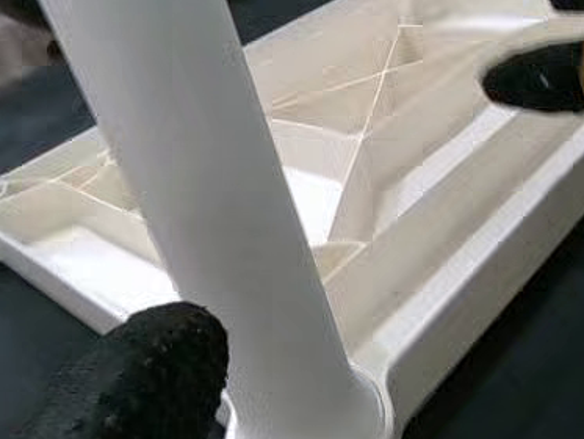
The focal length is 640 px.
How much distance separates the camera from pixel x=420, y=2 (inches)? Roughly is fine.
Somewhere near 21 inches.
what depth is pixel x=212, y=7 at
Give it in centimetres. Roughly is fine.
It's roughly 14 centimetres from the lens.
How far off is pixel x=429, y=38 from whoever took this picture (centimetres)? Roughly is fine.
Maybe 51 centimetres.
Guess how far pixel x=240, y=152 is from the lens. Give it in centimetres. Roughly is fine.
I'd estimate 15 centimetres.
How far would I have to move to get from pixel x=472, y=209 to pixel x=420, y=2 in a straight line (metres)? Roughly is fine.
They're about 0.32 metres apart.
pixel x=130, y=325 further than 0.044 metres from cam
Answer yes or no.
yes
